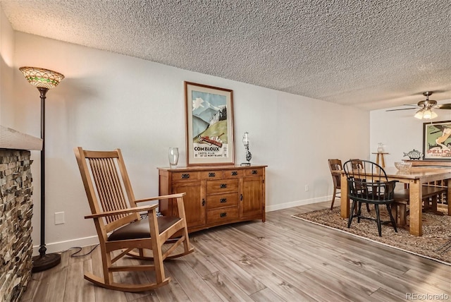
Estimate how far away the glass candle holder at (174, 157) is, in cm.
285.7
